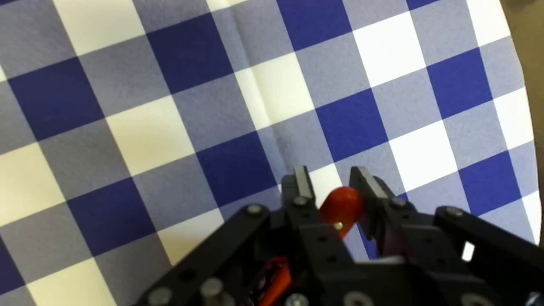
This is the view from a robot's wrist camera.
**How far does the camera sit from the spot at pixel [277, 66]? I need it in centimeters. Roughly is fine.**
Roughly 22 cm.

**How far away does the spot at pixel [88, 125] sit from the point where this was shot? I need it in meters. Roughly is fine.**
I'd estimate 0.20 m.

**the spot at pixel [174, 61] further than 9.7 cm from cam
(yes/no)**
Yes

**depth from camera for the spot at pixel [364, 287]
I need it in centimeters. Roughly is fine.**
Approximately 8 cm.

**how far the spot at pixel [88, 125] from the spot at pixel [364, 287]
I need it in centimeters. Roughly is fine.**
My estimate is 19 cm.

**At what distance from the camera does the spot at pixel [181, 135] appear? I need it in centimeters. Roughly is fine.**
It's about 21 cm away.

